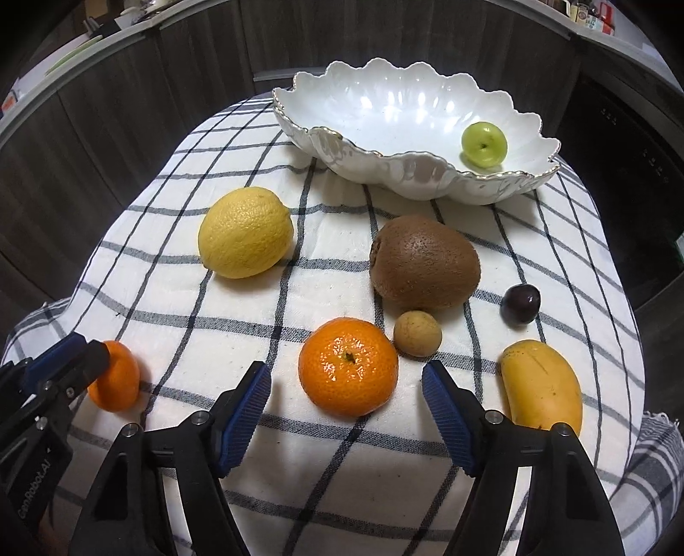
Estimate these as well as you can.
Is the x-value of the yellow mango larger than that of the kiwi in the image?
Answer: Yes
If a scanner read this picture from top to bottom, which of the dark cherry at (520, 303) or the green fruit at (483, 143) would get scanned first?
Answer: The green fruit
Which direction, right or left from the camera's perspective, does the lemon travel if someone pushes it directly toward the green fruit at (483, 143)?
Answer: Right
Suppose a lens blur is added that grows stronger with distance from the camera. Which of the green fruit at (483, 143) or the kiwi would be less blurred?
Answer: The kiwi
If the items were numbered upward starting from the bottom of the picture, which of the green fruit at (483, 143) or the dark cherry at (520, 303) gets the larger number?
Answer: The green fruit
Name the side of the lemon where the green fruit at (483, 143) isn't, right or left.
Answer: Left
